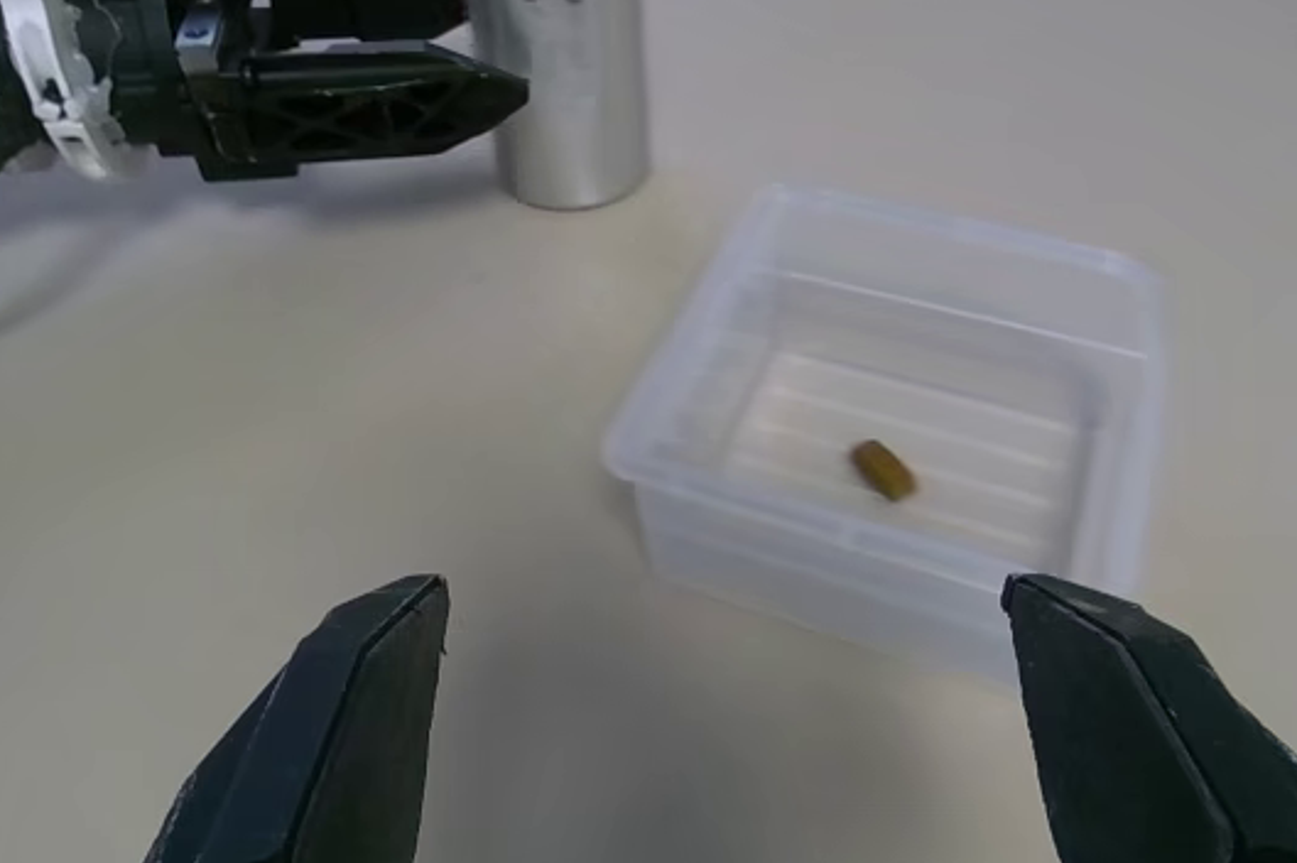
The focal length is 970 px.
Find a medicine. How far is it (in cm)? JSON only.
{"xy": [878, 469], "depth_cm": 23.6}
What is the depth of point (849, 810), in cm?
19.1
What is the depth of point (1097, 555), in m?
0.217
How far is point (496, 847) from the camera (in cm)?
19.1
